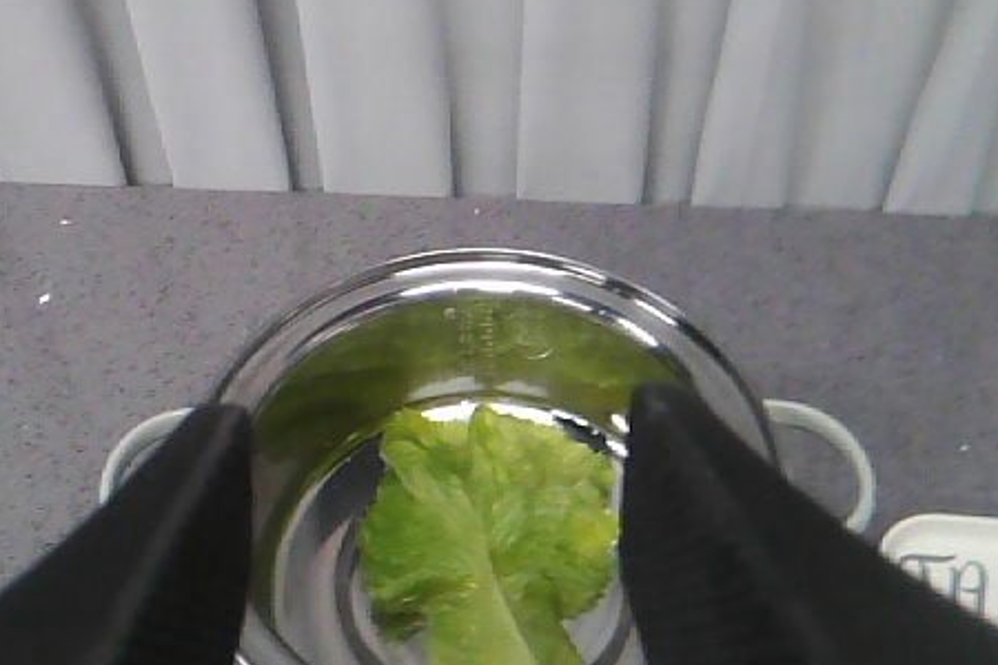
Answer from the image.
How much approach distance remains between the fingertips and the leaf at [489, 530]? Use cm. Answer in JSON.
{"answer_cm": 27.9}
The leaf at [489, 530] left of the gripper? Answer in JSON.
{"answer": false}
